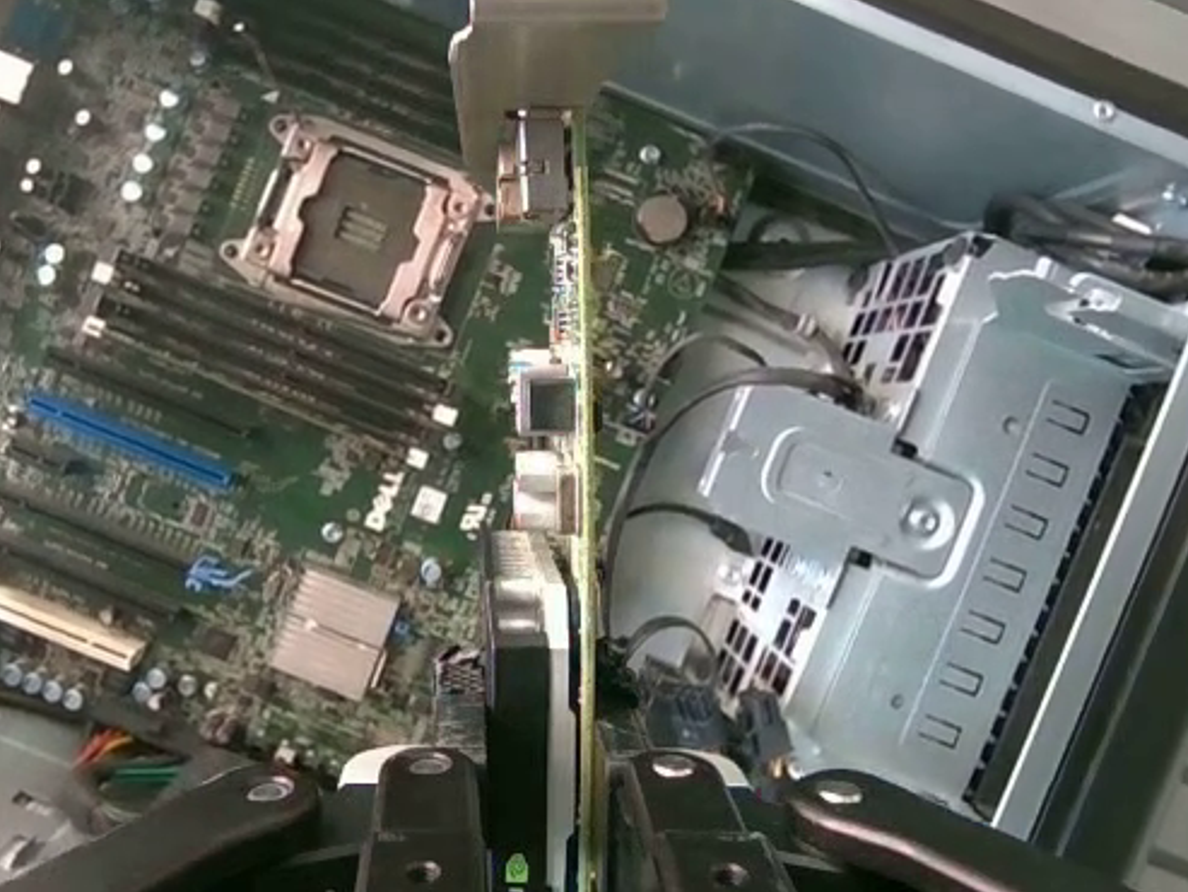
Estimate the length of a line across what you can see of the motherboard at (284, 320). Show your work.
Real span ≈ 30.8 cm
Edges: (142, 712), (397, 10)
Span in the image = sqrt((397 - 142)^2 + (712 - 10)^2) = 747 px
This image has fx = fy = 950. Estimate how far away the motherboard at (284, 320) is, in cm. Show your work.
Depth = focal length * real span / span in the image = 950 * 30.8 / 747 = 39.2 cm
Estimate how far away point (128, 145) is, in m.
0.391
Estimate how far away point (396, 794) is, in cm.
10.0
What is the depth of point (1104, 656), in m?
0.248
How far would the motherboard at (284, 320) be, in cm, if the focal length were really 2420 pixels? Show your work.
Depth = focal length * real span / span in the image = 2420 * 30.8 / 747 = 99.8 cm
